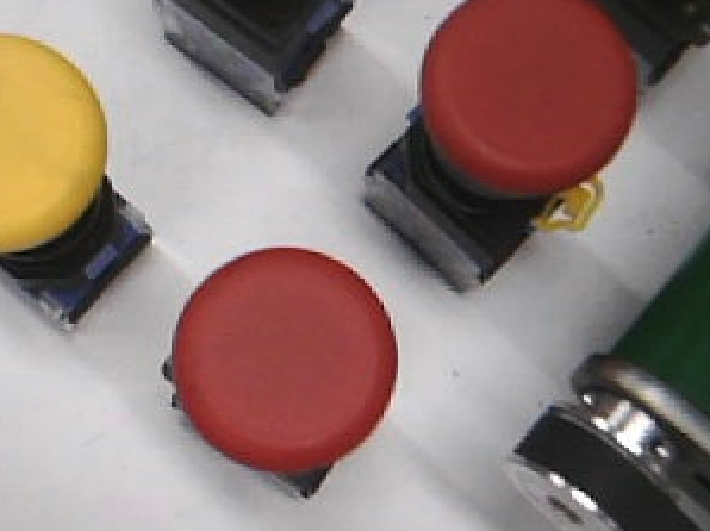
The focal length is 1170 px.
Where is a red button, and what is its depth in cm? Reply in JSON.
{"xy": [284, 355], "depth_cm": 19.4}
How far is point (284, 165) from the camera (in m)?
0.275
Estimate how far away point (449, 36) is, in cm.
20.3
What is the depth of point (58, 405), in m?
0.265
